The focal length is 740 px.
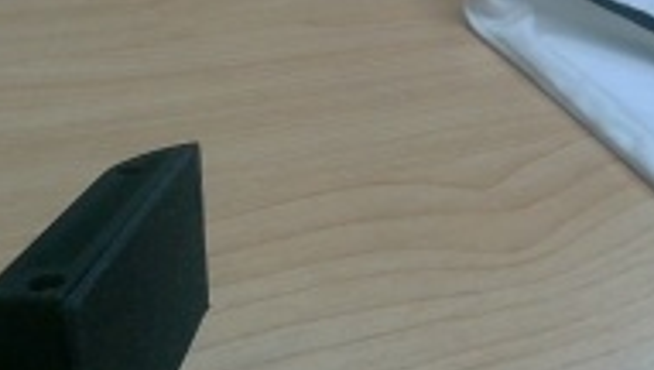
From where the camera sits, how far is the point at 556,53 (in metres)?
0.247

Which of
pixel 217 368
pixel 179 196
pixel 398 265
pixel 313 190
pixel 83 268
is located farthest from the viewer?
pixel 313 190

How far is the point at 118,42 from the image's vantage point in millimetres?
273

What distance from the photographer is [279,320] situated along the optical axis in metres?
0.172

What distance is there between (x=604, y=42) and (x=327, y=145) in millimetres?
110

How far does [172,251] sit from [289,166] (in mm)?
125

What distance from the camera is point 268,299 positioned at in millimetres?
177

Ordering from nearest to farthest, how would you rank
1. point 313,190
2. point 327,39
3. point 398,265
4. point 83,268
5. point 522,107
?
1. point 83,268
2. point 398,265
3. point 313,190
4. point 522,107
5. point 327,39

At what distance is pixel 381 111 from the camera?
0.236 m

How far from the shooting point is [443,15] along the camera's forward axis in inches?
11.23

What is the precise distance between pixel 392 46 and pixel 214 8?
0.075 meters

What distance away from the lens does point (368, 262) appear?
7.28 inches

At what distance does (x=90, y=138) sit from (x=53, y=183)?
0.021m

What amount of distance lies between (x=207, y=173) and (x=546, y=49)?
0.123 m

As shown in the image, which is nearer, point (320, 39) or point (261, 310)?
point (261, 310)

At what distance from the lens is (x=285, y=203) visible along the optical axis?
203 millimetres

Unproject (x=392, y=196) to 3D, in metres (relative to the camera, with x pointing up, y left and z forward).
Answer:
(-0.003, -0.018, 0.203)

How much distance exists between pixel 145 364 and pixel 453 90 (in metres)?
0.181

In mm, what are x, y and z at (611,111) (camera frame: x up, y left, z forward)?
(23, -88, 223)

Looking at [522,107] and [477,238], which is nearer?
[477,238]

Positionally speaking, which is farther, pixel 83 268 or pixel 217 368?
pixel 217 368

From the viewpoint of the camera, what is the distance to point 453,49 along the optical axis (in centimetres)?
26.5

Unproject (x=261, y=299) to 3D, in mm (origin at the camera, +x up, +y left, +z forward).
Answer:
(-27, 15, 177)
